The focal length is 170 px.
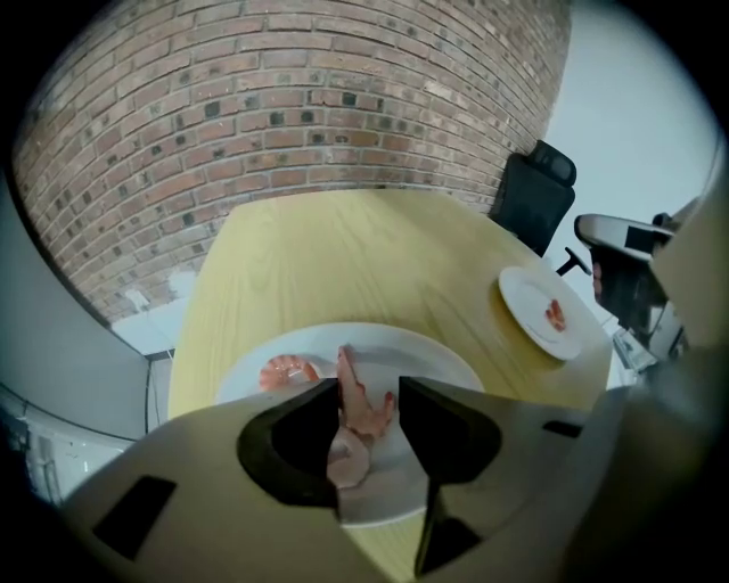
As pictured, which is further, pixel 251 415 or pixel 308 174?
pixel 308 174

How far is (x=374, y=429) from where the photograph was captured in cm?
8.8

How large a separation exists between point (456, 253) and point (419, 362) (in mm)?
193

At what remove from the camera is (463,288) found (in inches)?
7.49

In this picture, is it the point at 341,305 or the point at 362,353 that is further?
the point at 341,305

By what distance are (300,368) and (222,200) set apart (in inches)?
23.75

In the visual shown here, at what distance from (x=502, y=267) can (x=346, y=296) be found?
0.254 metres

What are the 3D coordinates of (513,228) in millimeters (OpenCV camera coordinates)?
(882, -388, 812)

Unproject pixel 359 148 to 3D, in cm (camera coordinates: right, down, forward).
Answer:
(-2.5, -47.6, 46.7)

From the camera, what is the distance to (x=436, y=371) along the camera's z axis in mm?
114

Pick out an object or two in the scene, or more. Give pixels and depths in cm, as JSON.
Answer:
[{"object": "shrimp", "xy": [359, 420], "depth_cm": 9.0}]

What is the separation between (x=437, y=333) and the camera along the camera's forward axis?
0.148 metres

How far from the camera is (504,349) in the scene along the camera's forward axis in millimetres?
139

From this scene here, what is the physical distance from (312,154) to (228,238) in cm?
40.2

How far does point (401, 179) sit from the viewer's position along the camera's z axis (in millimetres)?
603

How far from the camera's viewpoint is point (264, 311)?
0.481ft

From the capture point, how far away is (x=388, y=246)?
233 millimetres

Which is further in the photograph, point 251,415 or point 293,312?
point 293,312
